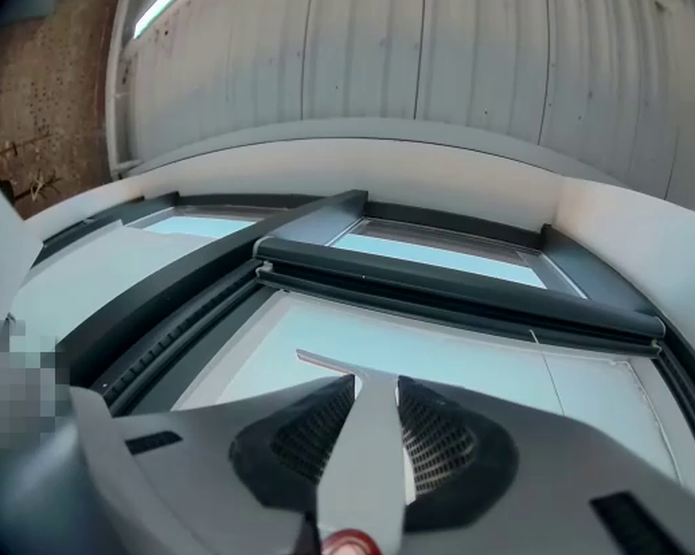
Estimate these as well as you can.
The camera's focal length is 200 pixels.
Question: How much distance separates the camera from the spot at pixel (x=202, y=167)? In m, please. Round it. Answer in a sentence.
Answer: The estimated depth of the spot at pixel (x=202, y=167) from the camera is 1.27 meters.

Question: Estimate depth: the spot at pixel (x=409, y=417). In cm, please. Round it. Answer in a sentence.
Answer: Looking through the camera, the spot at pixel (x=409, y=417) is about 9 centimeters away.

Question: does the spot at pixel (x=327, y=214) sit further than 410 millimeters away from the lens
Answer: Yep

